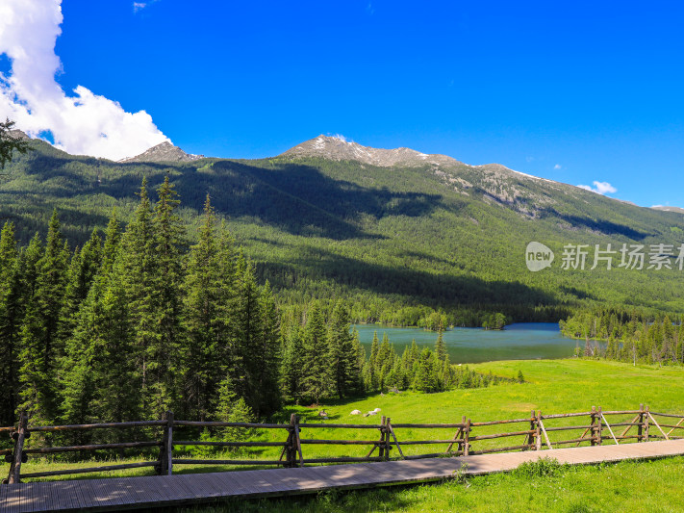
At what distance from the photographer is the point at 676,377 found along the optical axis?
63661mm

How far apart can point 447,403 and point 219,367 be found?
28.8 meters

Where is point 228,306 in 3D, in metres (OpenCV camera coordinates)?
(-10.63, 4.73, 37.54)

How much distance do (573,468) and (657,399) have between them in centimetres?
3557

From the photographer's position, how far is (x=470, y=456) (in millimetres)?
15614

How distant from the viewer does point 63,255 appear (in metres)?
42.7

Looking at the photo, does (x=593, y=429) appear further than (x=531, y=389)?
No

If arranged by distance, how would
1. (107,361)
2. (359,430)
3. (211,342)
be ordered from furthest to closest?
(359,430), (211,342), (107,361)

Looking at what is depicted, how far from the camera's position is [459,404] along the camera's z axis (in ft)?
156

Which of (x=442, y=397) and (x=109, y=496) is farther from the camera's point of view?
(x=442, y=397)

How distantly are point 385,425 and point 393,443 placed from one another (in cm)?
104

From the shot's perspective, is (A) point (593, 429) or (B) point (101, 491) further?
(A) point (593, 429)

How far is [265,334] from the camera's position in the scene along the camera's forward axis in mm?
53843

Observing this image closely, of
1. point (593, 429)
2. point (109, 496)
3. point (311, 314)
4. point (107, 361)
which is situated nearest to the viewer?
point (109, 496)

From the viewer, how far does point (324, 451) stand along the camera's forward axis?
1320 inches

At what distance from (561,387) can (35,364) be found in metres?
57.5

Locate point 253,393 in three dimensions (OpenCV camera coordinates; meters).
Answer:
(-9.21, 14.31, 41.67)

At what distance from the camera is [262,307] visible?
2076 inches

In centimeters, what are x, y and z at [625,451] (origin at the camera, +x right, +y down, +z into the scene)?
(1236, 851, 1683)

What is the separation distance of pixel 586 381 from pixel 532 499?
175 feet

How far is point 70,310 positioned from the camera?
130 ft

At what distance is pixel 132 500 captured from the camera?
30.5 ft

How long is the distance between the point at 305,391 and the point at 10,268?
4458cm
